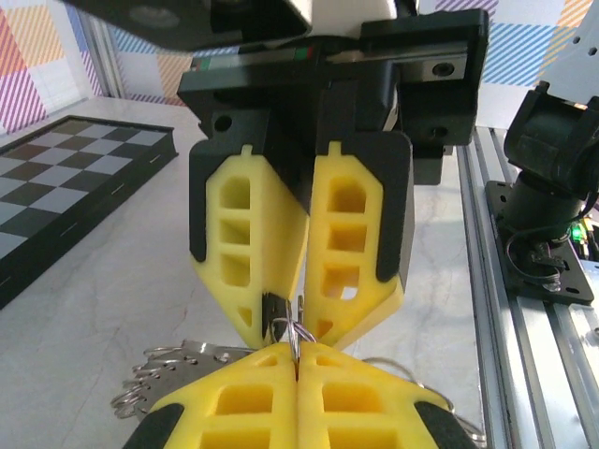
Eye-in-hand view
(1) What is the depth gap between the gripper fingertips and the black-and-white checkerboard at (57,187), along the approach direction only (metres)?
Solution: Around 0.304 meters forward.
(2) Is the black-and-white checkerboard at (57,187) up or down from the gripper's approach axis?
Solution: The gripper should go down.
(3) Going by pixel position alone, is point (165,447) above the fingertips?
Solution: No.
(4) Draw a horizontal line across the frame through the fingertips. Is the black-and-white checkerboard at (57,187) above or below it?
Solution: In the frame, the black-and-white checkerboard at (57,187) is above the fingertips.
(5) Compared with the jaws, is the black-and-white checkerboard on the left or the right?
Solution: Left, no doubt.
